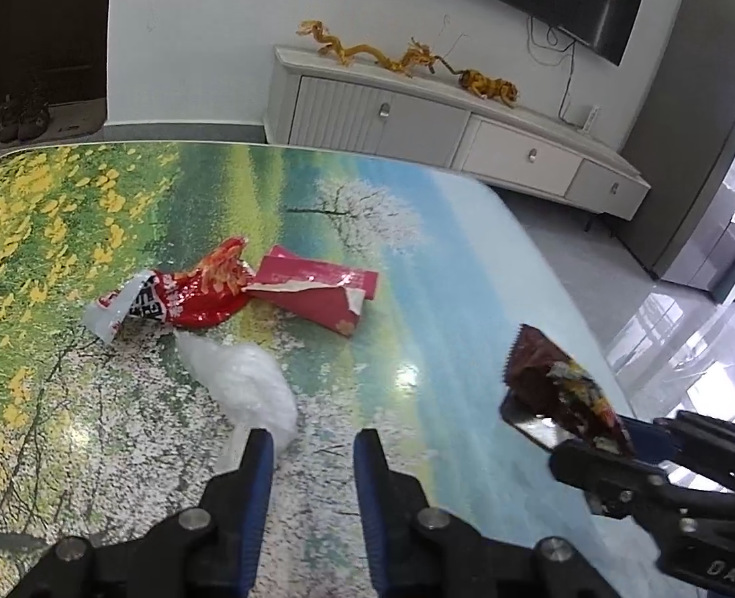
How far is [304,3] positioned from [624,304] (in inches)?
63.74

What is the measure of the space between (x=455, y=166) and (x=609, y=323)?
0.79 m

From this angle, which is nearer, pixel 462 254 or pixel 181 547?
pixel 181 547

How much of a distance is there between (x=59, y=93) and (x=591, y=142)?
2.61 m

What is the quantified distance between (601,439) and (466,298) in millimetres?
167

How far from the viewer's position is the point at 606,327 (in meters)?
1.26

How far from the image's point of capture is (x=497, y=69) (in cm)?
145.2

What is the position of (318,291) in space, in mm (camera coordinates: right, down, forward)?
(-27, -4, 223)

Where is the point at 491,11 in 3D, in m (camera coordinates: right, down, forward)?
(0.517, -1.113, 1.266)

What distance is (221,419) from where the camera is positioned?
7.19 inches

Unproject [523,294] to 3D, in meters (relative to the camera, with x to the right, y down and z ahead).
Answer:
(0.134, -0.005, 0.336)

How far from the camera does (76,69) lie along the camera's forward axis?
142.0cm

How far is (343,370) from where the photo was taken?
0.741 ft

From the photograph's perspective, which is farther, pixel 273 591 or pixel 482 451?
pixel 482 451

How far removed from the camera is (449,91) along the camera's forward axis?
1280mm

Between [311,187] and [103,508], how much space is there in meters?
0.31

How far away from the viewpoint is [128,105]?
1.20 metres

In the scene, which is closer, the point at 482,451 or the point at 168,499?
the point at 168,499

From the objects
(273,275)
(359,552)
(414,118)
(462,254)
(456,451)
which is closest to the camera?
(359,552)

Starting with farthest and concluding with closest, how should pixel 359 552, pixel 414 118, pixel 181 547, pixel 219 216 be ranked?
pixel 414 118 > pixel 219 216 > pixel 359 552 > pixel 181 547

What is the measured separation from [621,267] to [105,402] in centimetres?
207.2

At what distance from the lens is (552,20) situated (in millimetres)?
1264

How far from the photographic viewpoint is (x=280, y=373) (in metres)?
0.20
